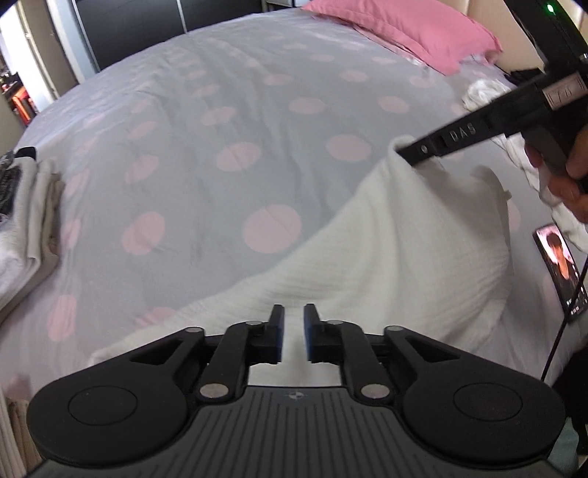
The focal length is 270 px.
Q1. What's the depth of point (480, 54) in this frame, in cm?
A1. I'd estimate 68 cm.

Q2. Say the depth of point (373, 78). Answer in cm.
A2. Roughly 56 cm.

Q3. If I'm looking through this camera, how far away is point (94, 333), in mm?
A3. About 262 mm.

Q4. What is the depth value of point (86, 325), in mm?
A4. Roughly 267 mm.

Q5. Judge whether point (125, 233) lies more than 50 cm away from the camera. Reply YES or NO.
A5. NO.

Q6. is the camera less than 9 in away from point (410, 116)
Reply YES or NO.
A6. NO.

